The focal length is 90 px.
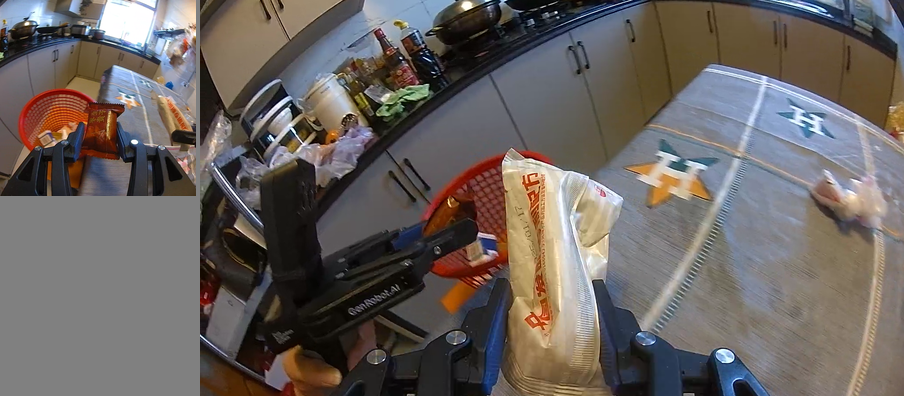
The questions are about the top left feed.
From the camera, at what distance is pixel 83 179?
0.110 m

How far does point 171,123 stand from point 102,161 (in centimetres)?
13.3

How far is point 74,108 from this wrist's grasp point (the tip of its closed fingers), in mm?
173

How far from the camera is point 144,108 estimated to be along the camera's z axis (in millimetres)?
301

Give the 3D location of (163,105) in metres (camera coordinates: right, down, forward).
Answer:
(0.094, 0.010, 0.109)

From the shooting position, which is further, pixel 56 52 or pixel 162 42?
pixel 162 42

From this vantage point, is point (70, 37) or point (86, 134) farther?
point (70, 37)

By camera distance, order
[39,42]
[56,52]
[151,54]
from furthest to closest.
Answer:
[151,54] > [56,52] > [39,42]

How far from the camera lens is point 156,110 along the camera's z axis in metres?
0.309

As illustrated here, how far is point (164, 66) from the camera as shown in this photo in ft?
3.797

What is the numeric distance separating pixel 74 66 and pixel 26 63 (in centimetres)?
110.5

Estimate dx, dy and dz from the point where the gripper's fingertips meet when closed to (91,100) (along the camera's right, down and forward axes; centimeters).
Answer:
(-1.9, -3.3, 12.4)

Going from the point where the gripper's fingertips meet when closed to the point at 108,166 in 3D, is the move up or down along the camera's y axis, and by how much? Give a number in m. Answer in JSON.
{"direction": "down", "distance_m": 0.087}

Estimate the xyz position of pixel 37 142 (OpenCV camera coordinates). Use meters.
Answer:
(-0.161, 0.118, 0.187)

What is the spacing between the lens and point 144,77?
1.919 feet

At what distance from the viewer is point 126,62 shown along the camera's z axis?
1.460 m

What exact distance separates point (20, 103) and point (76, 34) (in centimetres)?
138.0

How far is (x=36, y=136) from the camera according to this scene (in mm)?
196

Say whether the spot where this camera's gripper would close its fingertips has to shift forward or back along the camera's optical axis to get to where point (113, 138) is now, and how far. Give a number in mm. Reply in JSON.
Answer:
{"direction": "back", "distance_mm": 37}

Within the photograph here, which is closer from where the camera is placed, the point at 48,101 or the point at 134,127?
the point at 134,127

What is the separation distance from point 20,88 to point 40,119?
1.618ft

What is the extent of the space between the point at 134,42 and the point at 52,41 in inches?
68.80

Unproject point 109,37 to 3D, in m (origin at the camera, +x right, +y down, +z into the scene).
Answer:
(0.250, -1.341, 1.742)

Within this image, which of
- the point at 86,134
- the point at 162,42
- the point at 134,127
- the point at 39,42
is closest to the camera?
the point at 86,134

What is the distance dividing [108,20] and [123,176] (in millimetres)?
2365

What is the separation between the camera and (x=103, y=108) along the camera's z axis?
0.384 feet

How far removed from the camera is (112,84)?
1.201 ft
